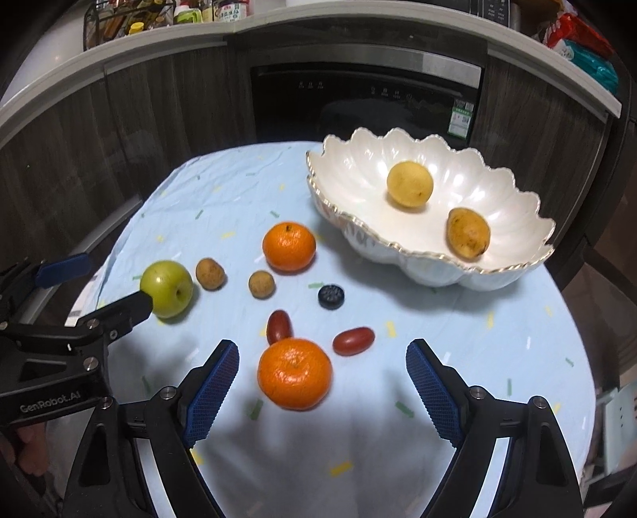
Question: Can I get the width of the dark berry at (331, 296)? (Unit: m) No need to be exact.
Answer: 0.02 metres

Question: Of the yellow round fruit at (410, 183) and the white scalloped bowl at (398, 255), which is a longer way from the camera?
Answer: the yellow round fruit

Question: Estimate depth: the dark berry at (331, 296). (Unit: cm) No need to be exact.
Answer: 19 centimetres

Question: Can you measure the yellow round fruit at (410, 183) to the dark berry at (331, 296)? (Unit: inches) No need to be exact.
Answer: 6 inches

